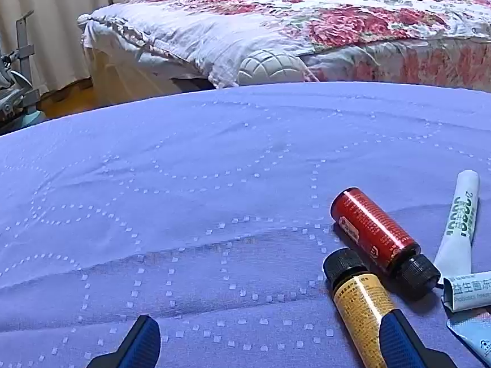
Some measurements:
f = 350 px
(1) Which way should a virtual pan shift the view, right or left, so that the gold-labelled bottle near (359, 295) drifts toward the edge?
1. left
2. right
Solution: 1.
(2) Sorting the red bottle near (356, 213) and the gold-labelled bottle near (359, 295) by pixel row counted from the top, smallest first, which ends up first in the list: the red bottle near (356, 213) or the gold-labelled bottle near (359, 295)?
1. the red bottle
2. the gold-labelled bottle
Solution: 1.
